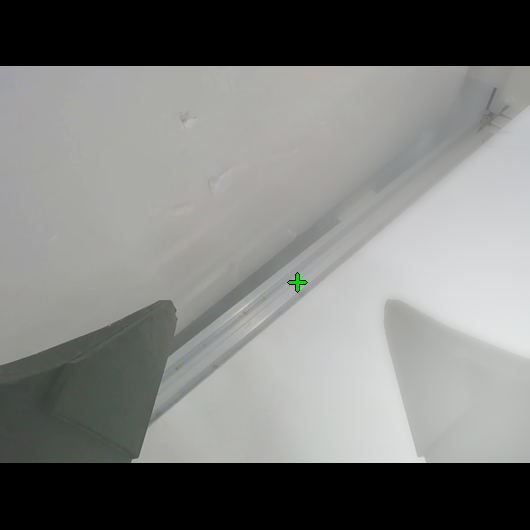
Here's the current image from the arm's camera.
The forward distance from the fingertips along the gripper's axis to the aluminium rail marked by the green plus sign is 13 cm.
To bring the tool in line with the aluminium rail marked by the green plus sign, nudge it right.
